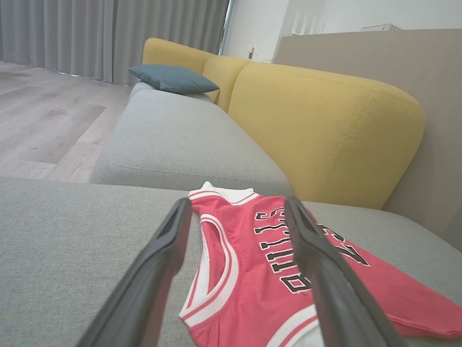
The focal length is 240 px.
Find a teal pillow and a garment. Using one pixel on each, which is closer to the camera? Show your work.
Teal pillow: pixel (177, 80), depth ≈ 155.7 cm
Garment: pixel (250, 306), depth ≈ 23.4 cm
Depths: 23.4 < 155.7
Answer: garment
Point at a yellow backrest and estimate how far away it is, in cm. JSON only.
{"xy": [335, 124], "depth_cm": 66.2}
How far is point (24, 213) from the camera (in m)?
0.293
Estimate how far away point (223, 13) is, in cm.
317.2
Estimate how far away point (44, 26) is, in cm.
269.9
